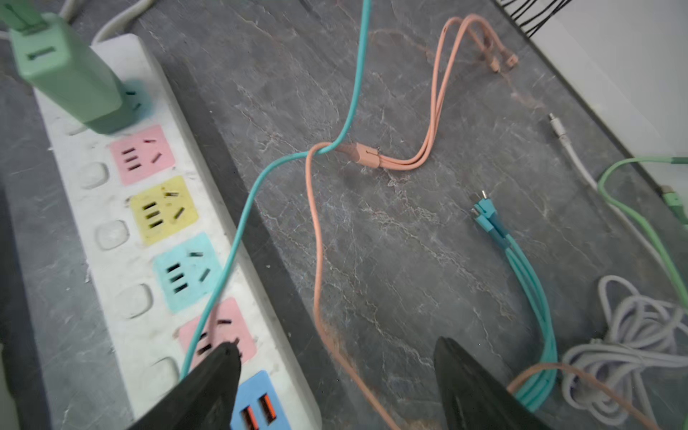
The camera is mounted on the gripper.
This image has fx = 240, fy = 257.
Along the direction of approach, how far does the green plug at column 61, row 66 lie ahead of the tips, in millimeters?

approx. 81 mm

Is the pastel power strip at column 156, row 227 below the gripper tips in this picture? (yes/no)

no

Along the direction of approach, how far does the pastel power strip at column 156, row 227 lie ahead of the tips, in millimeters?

approx. 69 mm

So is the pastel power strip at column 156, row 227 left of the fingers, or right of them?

left

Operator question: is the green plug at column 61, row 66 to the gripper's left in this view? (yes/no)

yes

